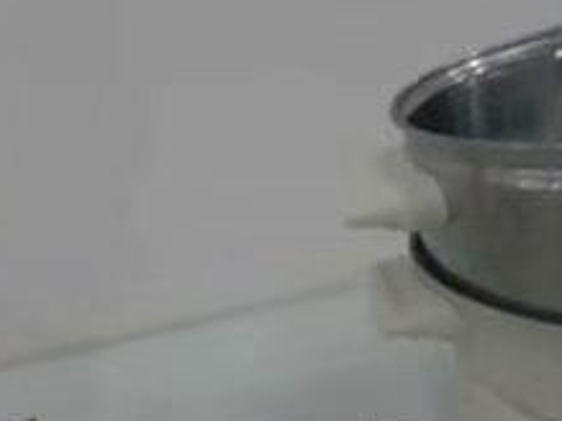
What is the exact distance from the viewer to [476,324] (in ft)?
1.31

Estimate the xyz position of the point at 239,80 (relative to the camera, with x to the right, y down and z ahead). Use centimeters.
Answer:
(-3.7, -10.9, 72.0)

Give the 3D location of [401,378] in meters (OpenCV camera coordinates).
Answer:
(0.084, 0.120, 0.617)

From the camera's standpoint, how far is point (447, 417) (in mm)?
562

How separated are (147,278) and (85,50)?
21.0cm

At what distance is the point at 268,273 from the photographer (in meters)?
0.77

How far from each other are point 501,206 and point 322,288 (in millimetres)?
426

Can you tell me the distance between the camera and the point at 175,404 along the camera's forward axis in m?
0.65

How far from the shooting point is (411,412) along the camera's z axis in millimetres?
576

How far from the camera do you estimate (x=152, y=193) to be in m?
0.74

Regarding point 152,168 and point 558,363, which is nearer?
point 558,363

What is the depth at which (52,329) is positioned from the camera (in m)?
0.76

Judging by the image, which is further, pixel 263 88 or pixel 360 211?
pixel 263 88

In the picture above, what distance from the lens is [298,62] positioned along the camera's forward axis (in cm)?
72.1

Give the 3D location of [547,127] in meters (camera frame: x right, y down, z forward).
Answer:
(0.158, -0.050, 0.531)

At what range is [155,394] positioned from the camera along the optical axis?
0.67m

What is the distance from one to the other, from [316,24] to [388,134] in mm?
114

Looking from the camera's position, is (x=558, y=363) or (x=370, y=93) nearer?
(x=558, y=363)

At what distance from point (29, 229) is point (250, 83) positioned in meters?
0.23

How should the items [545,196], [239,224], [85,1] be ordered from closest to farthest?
[545,196] < [85,1] < [239,224]

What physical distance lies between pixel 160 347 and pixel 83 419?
112mm

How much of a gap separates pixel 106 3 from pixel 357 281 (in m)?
0.33

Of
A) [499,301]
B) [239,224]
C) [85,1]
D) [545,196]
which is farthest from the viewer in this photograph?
[239,224]
